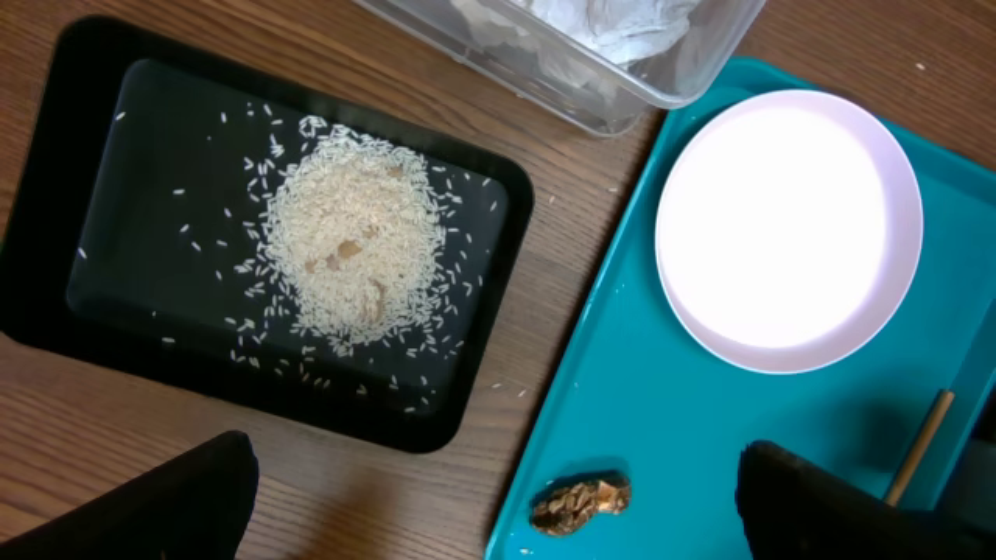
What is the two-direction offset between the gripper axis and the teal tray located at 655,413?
Right 11.1 cm, then down 16.8 cm

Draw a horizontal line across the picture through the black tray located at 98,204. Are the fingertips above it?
No

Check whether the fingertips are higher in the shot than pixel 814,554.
Yes

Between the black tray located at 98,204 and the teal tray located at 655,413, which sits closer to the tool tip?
The teal tray

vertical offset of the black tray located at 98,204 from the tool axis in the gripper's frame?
Down 2.1 cm

